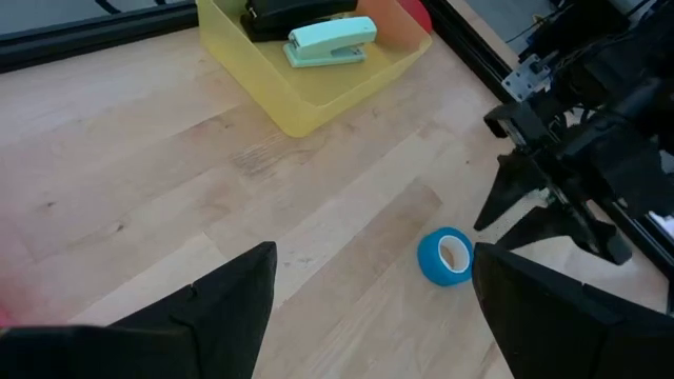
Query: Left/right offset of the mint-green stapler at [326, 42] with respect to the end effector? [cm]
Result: left 2.7
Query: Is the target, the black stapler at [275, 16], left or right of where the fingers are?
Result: left
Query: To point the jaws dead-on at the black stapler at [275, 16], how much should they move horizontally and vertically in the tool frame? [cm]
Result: left 8.8; up 11.6
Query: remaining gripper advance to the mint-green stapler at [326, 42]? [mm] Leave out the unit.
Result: 362
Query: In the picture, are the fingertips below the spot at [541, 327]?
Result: no
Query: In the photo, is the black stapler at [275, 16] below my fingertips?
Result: no
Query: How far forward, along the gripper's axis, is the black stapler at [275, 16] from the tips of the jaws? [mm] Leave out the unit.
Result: 352
